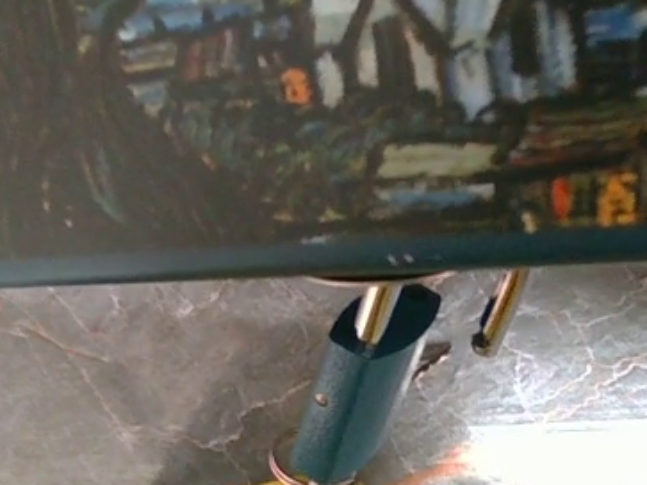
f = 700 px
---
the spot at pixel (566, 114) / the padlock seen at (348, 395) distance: 5.3cm
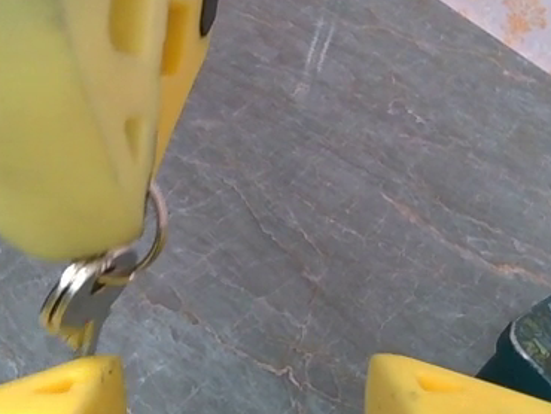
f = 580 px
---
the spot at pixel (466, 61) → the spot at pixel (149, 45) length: 60.4cm
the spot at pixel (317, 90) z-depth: 51.6cm
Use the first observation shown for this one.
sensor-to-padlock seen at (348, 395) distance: 8.9cm
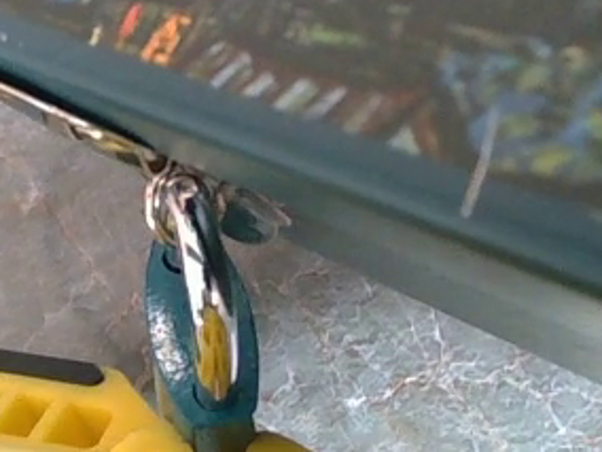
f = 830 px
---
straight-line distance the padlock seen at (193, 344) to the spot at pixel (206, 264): 0.9cm
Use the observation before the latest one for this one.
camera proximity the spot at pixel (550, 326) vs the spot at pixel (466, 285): the spot at pixel (550, 326)
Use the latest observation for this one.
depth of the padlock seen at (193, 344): 9.0cm
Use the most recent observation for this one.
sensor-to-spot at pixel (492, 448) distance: 17.3cm
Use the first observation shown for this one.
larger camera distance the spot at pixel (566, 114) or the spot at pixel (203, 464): the spot at pixel (203, 464)
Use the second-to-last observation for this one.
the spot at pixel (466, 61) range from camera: 61.3cm
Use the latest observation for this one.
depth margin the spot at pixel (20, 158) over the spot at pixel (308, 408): 5.8cm
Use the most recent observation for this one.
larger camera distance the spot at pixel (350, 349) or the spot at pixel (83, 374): the spot at pixel (350, 349)
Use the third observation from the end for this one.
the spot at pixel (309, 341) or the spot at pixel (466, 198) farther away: the spot at pixel (309, 341)
